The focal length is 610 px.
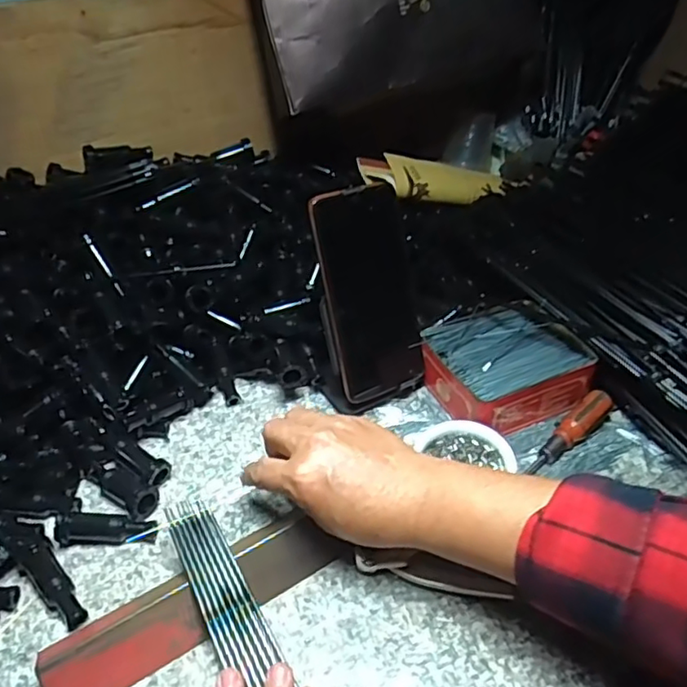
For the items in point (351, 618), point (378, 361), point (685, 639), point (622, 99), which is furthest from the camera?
point (622, 99)

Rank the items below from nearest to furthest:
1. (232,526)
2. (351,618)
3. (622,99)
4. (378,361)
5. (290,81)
(351,618) < (232,526) < (378,361) < (290,81) < (622,99)

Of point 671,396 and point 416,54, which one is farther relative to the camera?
point 416,54

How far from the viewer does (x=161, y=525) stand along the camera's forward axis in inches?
17.12

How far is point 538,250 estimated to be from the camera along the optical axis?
0.56m

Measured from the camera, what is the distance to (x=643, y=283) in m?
0.51

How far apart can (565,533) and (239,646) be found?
0.20m

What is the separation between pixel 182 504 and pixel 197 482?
2.4cm

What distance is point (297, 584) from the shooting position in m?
0.40

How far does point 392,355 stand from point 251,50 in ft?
1.23

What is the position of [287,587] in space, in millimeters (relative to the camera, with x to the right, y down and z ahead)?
(-36, 159, 401)

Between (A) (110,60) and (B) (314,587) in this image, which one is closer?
(B) (314,587)

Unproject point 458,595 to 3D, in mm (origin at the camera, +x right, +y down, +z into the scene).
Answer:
(74, 162, 395)

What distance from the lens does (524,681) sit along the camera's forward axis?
356mm

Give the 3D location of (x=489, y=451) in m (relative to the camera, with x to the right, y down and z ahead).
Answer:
(0.111, 0.082, 0.467)

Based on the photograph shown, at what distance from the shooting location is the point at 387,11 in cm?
57.9

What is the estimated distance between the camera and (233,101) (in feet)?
2.21

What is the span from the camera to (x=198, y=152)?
68.6cm

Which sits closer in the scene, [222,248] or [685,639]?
[685,639]

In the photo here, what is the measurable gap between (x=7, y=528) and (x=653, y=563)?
0.40 metres

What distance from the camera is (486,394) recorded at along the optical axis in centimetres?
49.0

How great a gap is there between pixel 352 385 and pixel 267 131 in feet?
1.15

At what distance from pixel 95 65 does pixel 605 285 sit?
0.52 m
